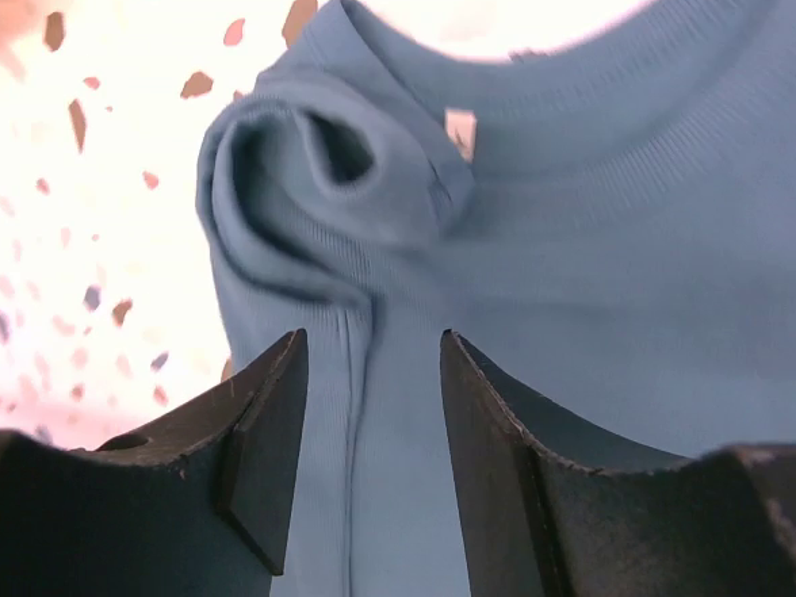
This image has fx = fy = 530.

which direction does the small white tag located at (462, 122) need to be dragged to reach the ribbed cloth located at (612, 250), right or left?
right
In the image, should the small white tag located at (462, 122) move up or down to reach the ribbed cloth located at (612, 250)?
down
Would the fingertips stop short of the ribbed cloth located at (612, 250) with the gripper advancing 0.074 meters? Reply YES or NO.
NO
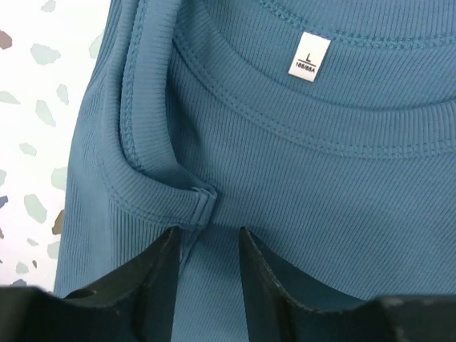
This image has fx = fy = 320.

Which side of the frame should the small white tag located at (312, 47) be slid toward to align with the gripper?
left
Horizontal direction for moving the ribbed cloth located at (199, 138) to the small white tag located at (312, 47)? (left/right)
right
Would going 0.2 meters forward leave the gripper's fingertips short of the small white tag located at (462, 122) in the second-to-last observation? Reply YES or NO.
NO
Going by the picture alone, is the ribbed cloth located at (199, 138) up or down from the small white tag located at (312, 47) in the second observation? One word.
down
